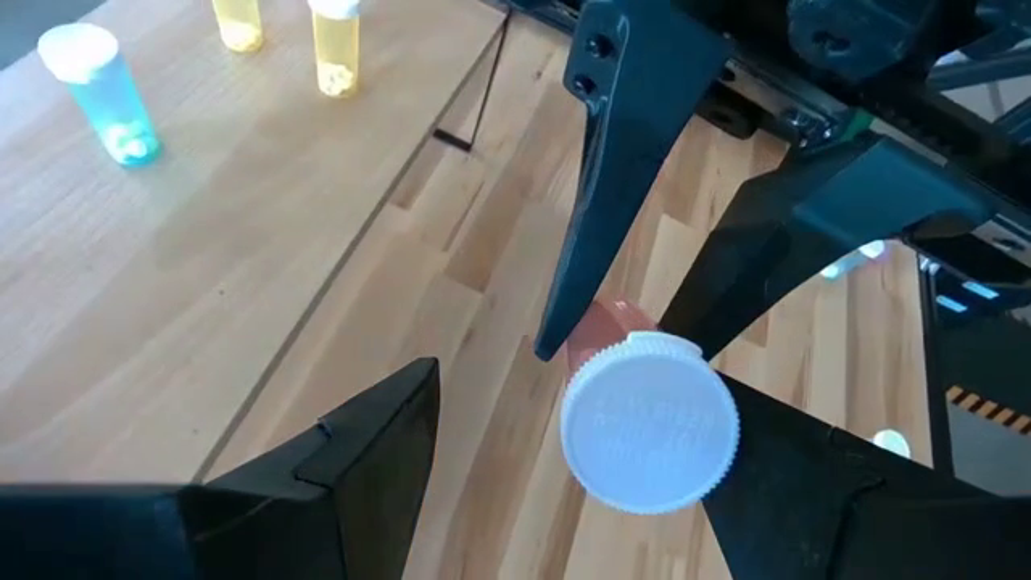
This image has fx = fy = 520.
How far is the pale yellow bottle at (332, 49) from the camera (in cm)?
27.2
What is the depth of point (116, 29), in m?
0.289
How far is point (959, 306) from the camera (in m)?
0.742
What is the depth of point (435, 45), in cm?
34.8
